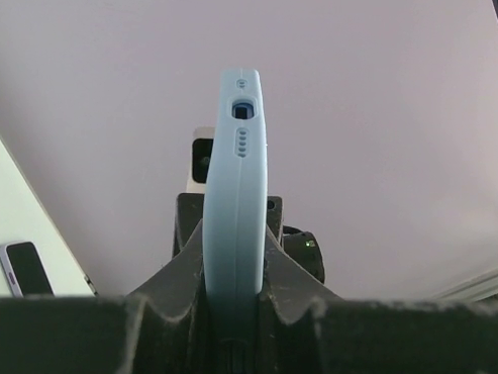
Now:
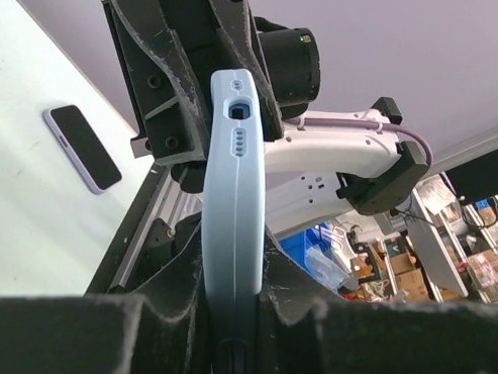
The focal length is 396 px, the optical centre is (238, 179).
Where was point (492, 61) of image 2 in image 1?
[414, 245]
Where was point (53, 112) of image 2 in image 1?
[8, 248]
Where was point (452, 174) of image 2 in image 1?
hidden
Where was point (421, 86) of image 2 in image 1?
[357, 259]
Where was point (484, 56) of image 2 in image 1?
[407, 240]
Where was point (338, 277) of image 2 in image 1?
out of view
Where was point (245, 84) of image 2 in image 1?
moved
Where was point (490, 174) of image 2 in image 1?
hidden
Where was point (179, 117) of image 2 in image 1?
hidden
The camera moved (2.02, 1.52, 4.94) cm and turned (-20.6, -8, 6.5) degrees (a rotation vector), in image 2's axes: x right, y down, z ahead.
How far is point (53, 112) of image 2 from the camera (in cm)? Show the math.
In image 1: (8, 248)
Lens distortion: small
Corrected for the turn = (8, 248) rotated by (20.6, 8, -6.5) degrees = (79, 125)
Shift in x = 79 − 53 = 26 px
Pixels from centre = 79 − 238 = -159 px
Depth = (focal length × move right − pixels from centre × move ahead) / shift = (396 × 2.02 − (-159) × 4.94) / 26 = (799.92 − (-785.46)) / 26 = 1585.38 / 26 = 61.0 cm
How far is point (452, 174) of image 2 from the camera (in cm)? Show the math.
In image 1: hidden, so can't triangulate
Depth ≈ 97.5 cm
